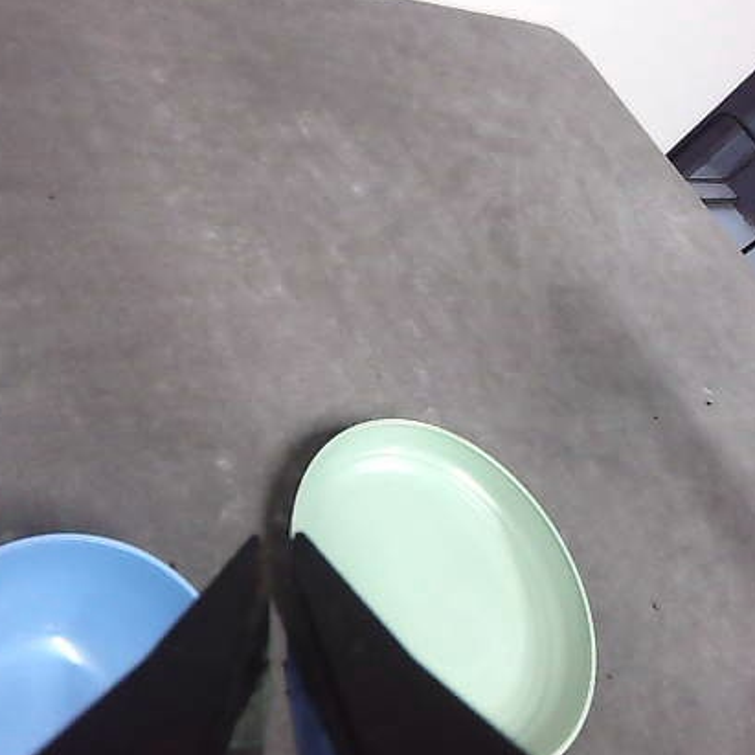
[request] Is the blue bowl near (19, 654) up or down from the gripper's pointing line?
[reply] You'd move down.
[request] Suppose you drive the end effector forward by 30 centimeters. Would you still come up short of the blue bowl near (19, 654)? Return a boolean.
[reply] false
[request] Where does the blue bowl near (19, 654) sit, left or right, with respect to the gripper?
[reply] Left, judging by the image.
